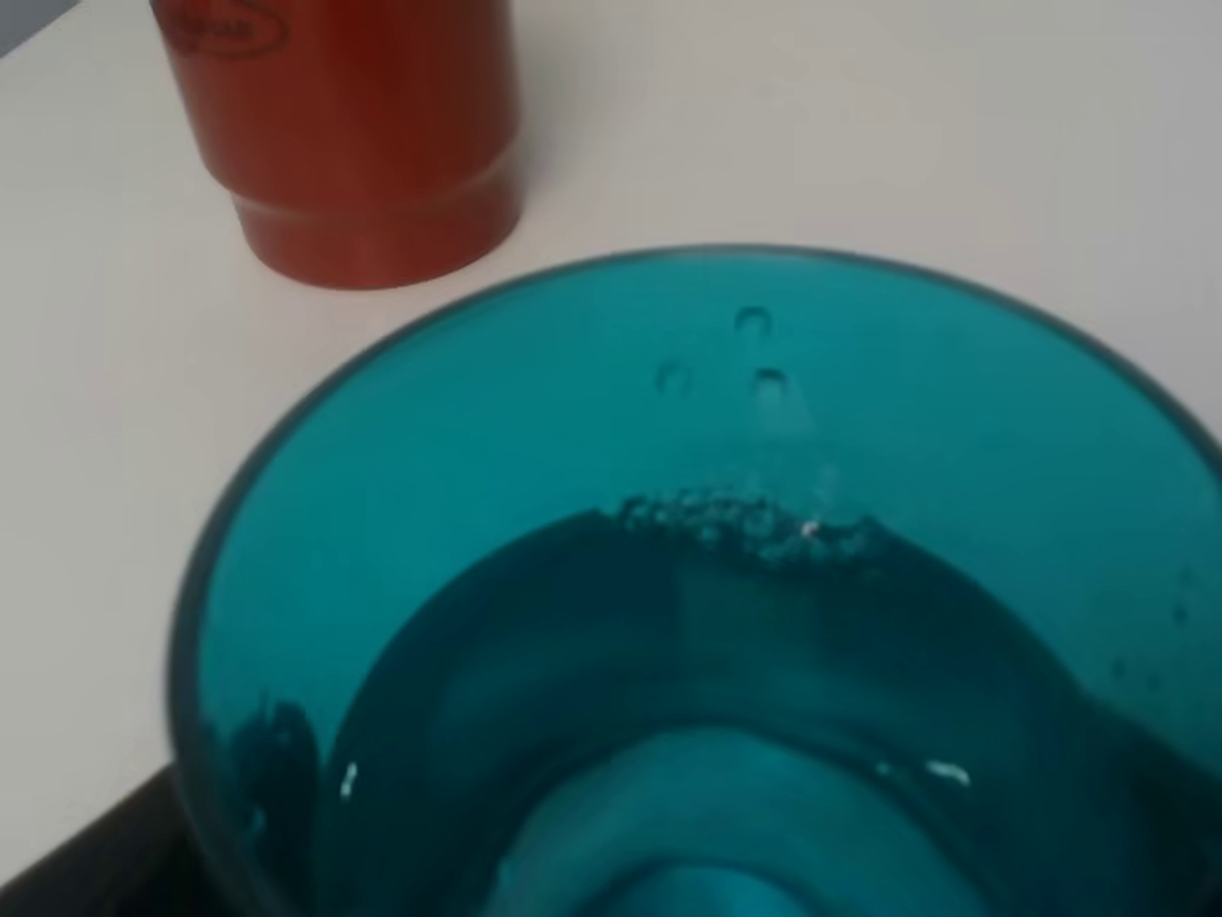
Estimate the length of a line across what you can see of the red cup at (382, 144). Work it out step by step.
Physical span ~ 7.9 cm
Opposite edges: (199, 144), (514, 144)
Span in the image = 514 - 199 = 315 px
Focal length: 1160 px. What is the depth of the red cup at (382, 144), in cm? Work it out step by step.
Distance = focal length * physical span / span in the image = 1160 * 7.9 / 315 = 29.1 cm
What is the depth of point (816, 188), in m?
0.330
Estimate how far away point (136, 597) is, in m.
0.228
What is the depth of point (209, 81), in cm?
27.1
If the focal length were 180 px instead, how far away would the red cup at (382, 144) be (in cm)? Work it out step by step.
Distance = focal length * physical span / span in the image = 180 * 7.9 / 315 = 4.5 cm
